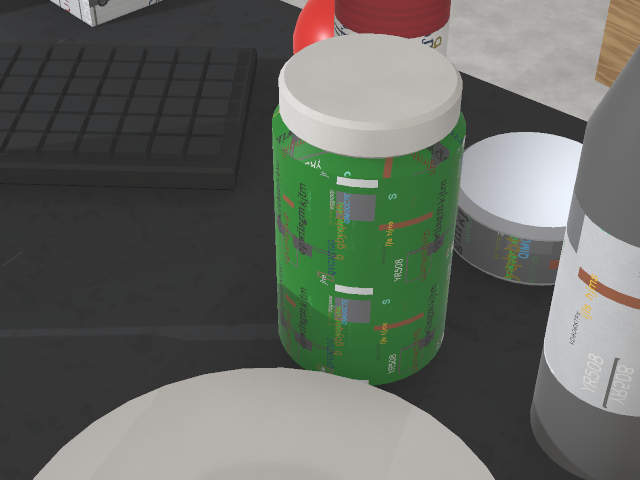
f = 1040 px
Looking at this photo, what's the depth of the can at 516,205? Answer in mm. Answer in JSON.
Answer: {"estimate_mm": 476}
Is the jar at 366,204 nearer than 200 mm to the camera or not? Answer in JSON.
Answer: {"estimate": false}
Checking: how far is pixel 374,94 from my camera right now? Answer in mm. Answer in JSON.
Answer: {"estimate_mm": 367}
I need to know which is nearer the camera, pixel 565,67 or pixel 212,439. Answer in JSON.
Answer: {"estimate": "pixel 212,439"}
